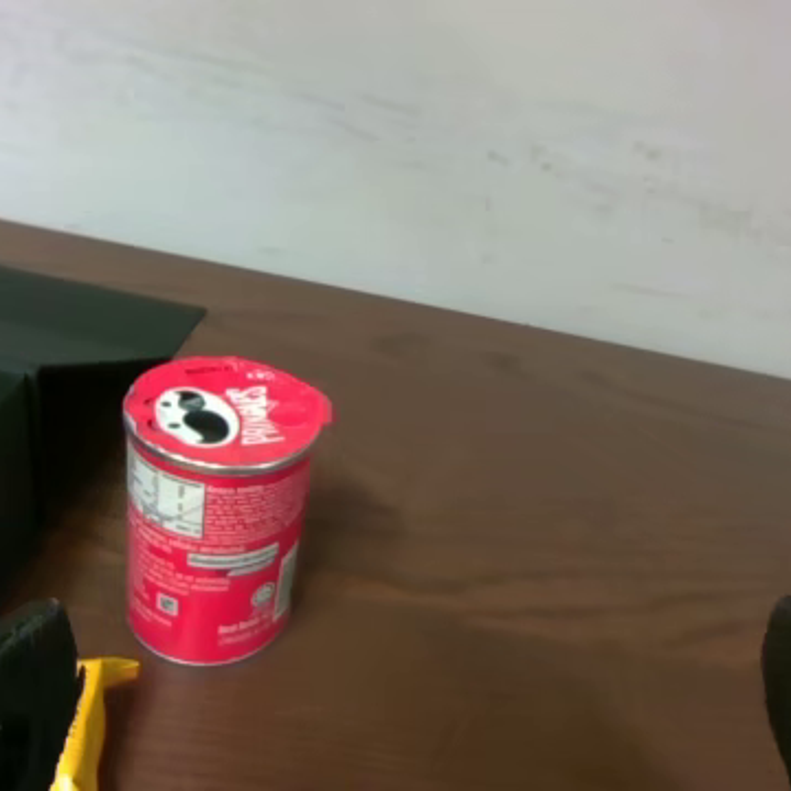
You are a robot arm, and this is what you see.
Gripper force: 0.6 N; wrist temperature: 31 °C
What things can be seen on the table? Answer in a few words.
Red Pringles can, yellow packet, dark box-like object

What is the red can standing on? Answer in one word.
Table

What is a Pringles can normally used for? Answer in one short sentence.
It is used to hold potato crisps and keep them fresh.

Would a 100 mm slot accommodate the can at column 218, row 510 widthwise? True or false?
True

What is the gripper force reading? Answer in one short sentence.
The gripper force is 0.6 N.

